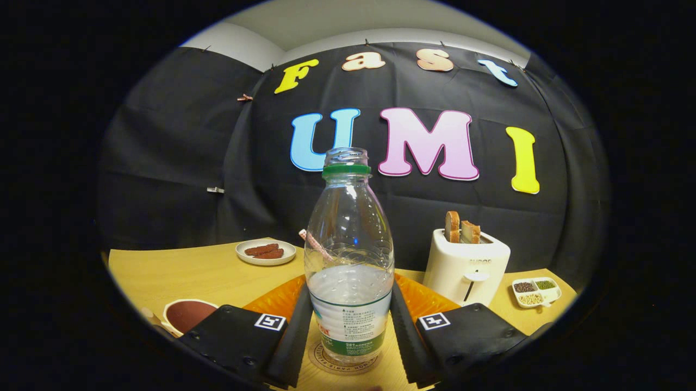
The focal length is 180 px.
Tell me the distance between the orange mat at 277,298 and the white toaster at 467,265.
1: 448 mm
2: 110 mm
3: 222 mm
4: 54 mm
3
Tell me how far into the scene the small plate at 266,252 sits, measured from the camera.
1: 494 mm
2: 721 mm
1
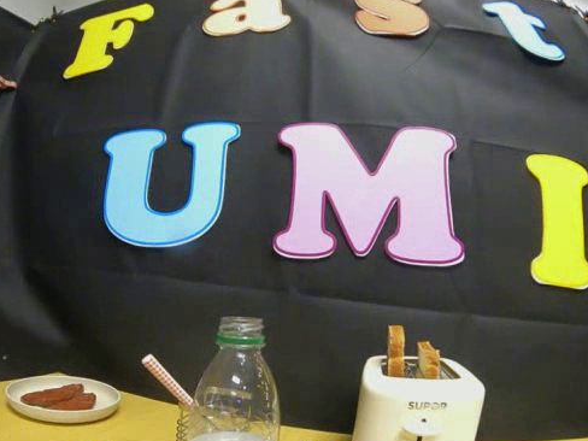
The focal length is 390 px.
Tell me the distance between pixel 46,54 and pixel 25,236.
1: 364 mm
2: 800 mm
2
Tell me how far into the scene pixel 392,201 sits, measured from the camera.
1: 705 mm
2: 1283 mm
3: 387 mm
1
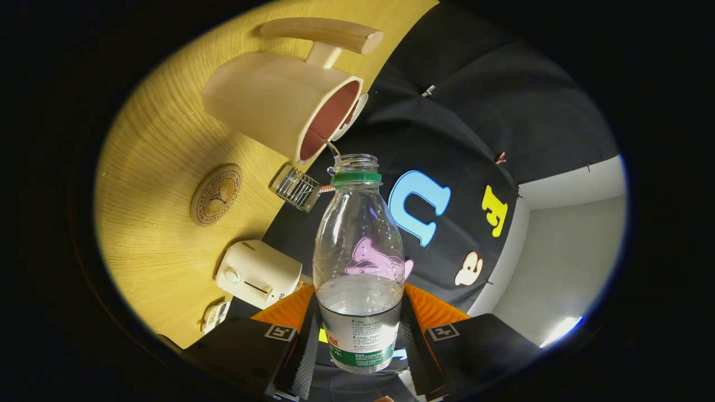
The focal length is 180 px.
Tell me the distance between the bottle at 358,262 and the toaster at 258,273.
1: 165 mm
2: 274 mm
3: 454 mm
2
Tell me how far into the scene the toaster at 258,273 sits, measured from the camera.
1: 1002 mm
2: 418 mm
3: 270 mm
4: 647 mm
3
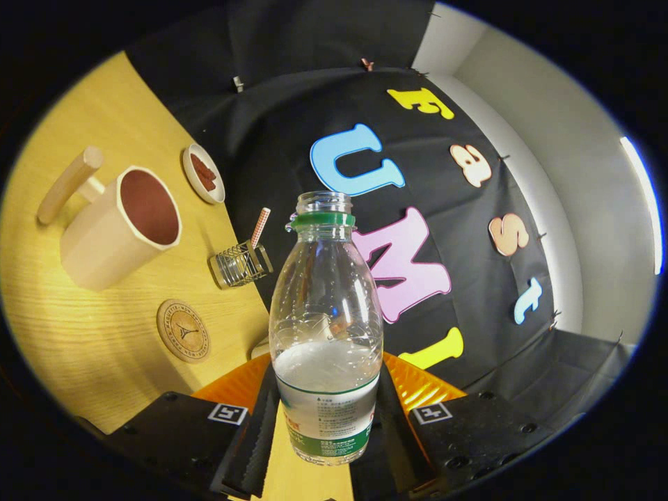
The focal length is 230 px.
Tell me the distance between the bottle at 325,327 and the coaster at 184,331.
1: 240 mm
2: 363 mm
1
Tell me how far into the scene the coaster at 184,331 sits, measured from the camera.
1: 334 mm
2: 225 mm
2
